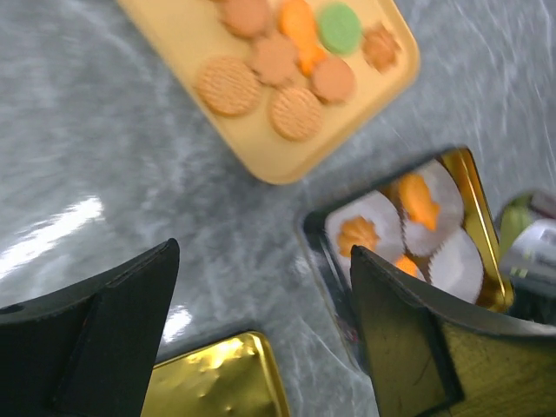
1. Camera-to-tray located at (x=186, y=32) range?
10.6 inches
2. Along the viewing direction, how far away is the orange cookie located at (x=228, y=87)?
10.6 inches
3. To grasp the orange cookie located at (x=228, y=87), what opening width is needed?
1.9 inches
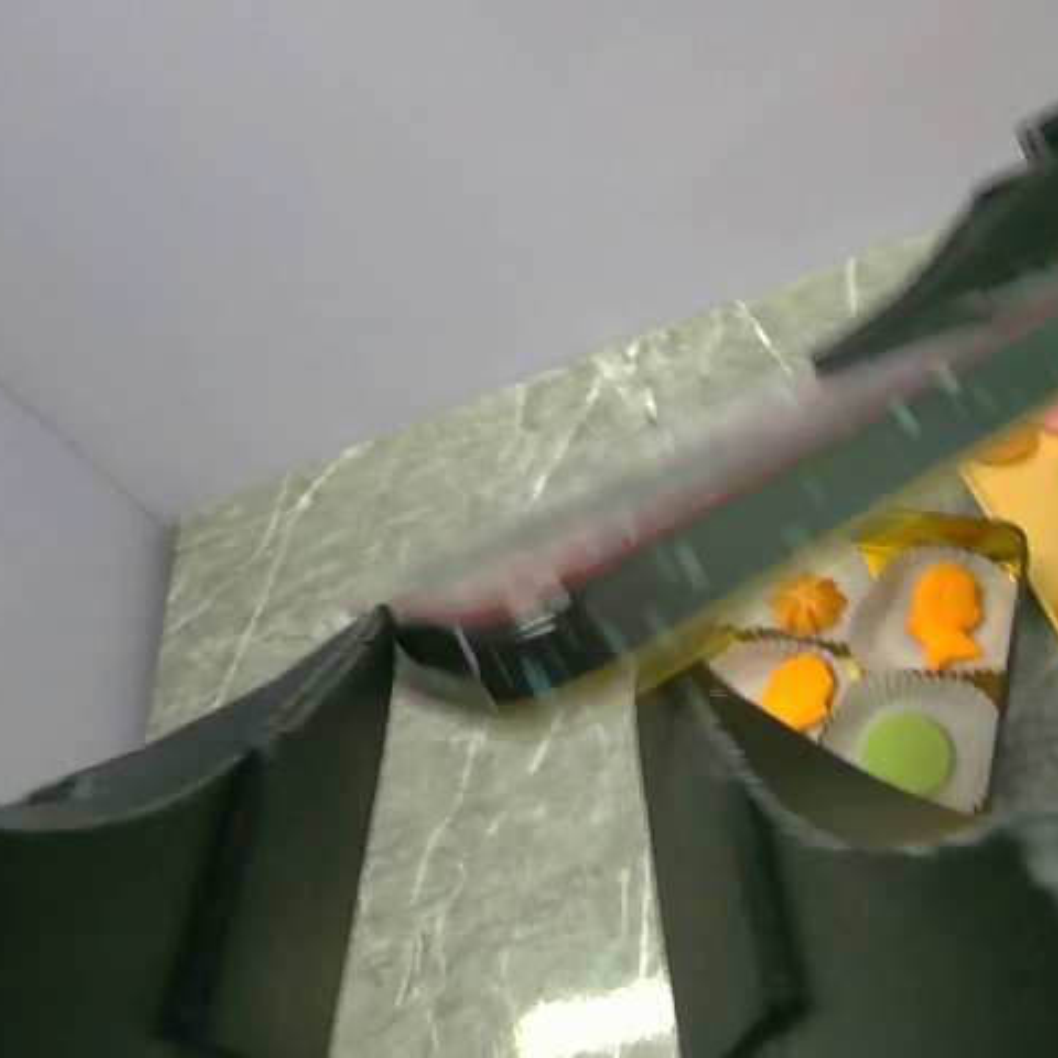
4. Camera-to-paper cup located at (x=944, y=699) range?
18.2 inches
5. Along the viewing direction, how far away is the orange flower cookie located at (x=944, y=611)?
18.8 inches
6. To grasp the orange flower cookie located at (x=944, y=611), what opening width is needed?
1.5 inches
